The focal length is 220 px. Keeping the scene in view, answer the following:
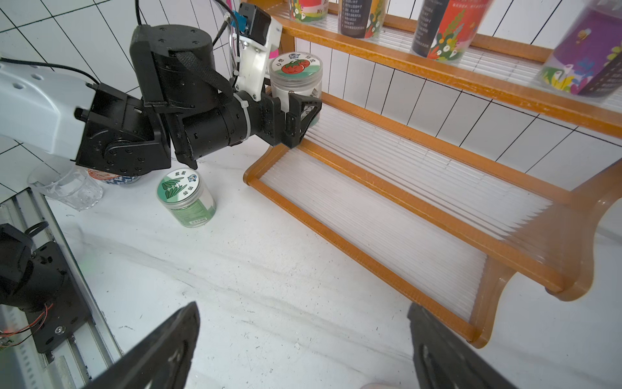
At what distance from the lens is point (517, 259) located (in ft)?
0.794

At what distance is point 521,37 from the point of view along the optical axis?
370mm

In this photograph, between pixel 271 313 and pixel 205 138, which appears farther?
pixel 271 313

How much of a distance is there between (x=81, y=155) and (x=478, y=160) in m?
0.479

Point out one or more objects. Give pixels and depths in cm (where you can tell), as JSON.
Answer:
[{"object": "green-lidded jar", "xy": [184, 198], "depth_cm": 39.4}, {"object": "shelf", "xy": [404, 216]}, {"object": "clear glass", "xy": [67, 187]}]

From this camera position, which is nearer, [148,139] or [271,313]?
[148,139]

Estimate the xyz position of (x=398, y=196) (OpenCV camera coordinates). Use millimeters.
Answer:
(130, 3, 294)

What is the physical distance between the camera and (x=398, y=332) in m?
0.342

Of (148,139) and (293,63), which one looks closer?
(148,139)

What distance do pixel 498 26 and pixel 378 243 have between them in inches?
16.32

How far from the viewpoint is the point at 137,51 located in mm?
182

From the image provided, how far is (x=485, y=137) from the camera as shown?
1.608ft

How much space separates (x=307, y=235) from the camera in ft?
1.440

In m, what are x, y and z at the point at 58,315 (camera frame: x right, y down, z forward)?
(-0.406, 0.188, 0.362)

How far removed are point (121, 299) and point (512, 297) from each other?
0.671 m

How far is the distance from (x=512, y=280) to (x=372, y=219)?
0.819 ft

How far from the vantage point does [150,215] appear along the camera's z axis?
0.477 metres

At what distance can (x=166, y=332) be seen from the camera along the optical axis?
0.076m
